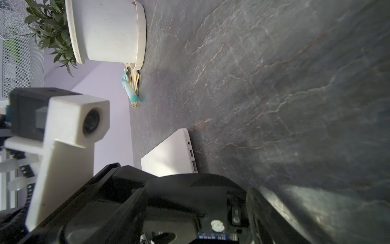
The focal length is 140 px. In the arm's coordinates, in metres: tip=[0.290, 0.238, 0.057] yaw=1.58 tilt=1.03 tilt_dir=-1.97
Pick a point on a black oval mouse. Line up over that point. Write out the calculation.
Black oval mouse: at (200, 190)
Where the gripper would land: (196, 196)
Gap right in the image ≈ 0.001 m
Gap up in the image ≈ 0.004 m
Image right, in the arm's axes = (cos(yaw), sin(yaw)) = (cos(1.58), sin(1.58)) = (-0.009, 1.000)
Image up, in the arm's axes = (-sin(yaw), cos(yaw)) = (-1.000, -0.009)
Move = gap right × image right + gap up × image up = 0.001 × (-0.009, 1.000) + 0.004 × (-1.000, -0.009) = (-0.004, 0.001) m
Target = tip + move = (0.290, 0.238) + (-0.004, 0.001) = (0.286, 0.239) m
Length of the move = √((-0.004)² + 0.001²) = 0.004 m
Lined up to begin with (within 0.02 m)? 0.004 < 0.02, so yes
